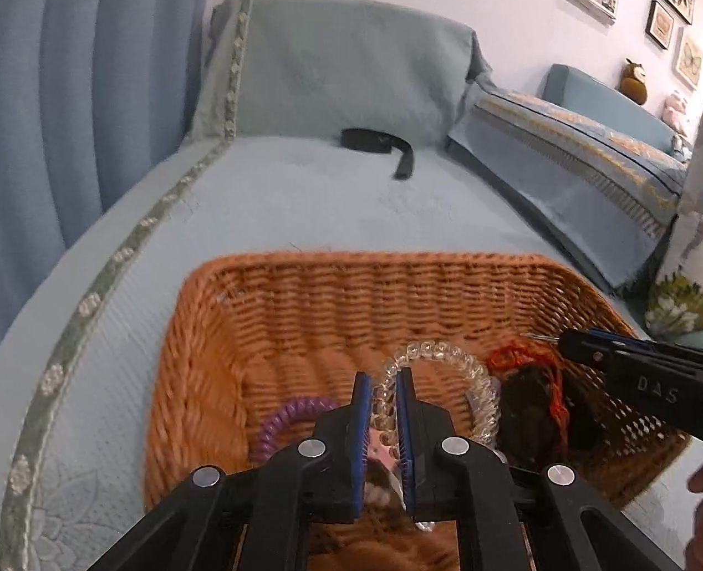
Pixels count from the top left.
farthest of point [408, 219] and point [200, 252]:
Point [408, 219].
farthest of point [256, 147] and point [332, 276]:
Point [256, 147].
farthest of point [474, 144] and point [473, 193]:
Point [474, 144].
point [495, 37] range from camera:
90.2 centimeters.
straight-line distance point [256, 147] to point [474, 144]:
54.5 centimeters.
